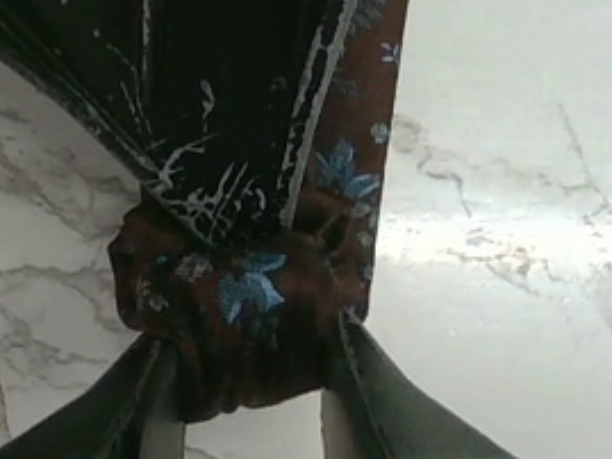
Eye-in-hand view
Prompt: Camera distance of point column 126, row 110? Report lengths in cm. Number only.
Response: 12.6

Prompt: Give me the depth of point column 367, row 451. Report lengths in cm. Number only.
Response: 8.9

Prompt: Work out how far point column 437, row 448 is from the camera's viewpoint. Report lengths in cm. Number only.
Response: 9.0

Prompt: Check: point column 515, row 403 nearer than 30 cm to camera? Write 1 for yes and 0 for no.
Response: 1

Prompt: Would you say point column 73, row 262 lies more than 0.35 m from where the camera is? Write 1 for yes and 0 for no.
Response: 0

